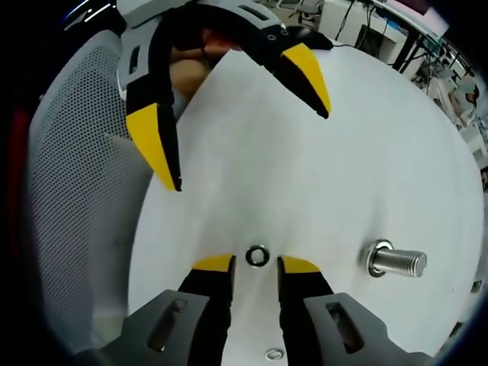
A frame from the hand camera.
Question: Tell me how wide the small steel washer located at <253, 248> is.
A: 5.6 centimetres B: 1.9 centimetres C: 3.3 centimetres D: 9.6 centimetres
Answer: B

